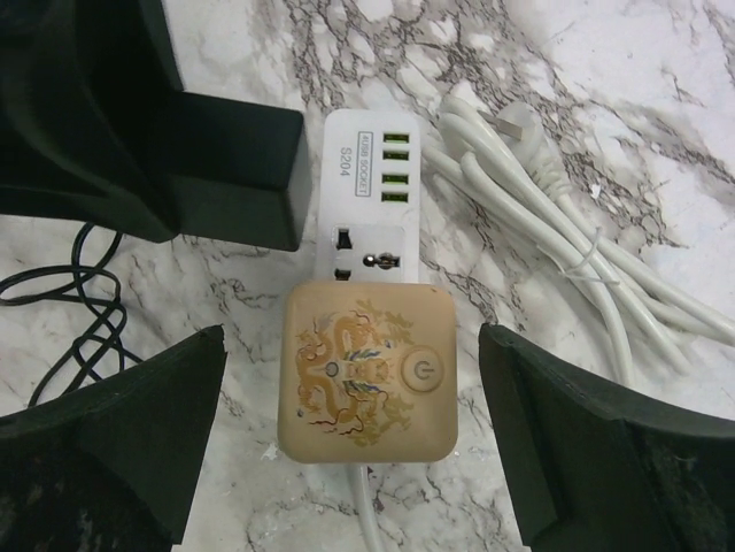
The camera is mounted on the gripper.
Input: checking depth order, the spot at (323, 311) or the spot at (449, 144) nearer the camera? Reply in plain English.
Output: Between the spot at (449, 144) and the spot at (323, 311), the nearer to the camera turns out to be the spot at (323, 311).
Input: how far away is the spot at (664, 161) from the camera in this shot
[inches] Roughly is fine. Reply in plain English.
Output: The spot at (664, 161) appears at a camera distance of 10 inches.
Input: What's the camera's distance to the spot at (436, 237) in inches? Roughly is fine. Reply in plain English.
Output: Seen from the camera, the spot at (436, 237) lies at a depth of 10 inches.
Input: What's the distance from my viewpoint to the spot at (441, 253) in inches? Roughly is fine. Reply in plain English.
Output: In camera coordinates, the spot at (441, 253) has a depth of 10 inches.
Input: From where this photo was taken, how far away is the spot at (223, 498) in inches? Roughly is fine. Reply in plain English.
Output: The spot at (223, 498) sits 8 inches from the camera.
Input: I want to know how far the spot at (495, 128) is from the camera. [inches] Roughly is fine. Reply in plain English.
Output: The z-distance from the camera to the spot at (495, 128) is 9 inches.
